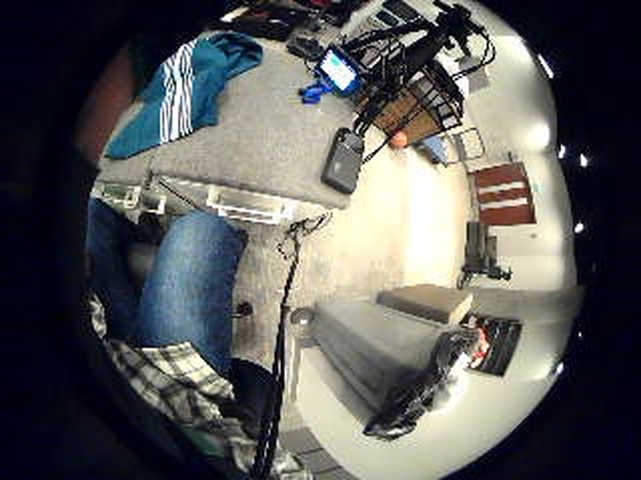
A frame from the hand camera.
The camera is separated from the spot at pixel x=277, y=167 by 239 millimetres.
Comparing how far the spot at pixel x=211, y=159 and the spot at pixel x=287, y=105 are from the camera, the farther is the spot at pixel x=287, y=105.
The distance between the lens and the spot at pixel x=273, y=163 is 237 millimetres.
From the lens, the spot at pixel x=291, y=157 is about 250 millimetres away.
The distance from the camera to the spot at pixel x=267, y=185 is 231 millimetres.
The Euclidean distance from the spot at pixel x=273, y=163 to the spot at pixel x=277, y=167 measures 10 millimetres.
The spot at pixel x=283, y=155 is at a depth of 245 millimetres.
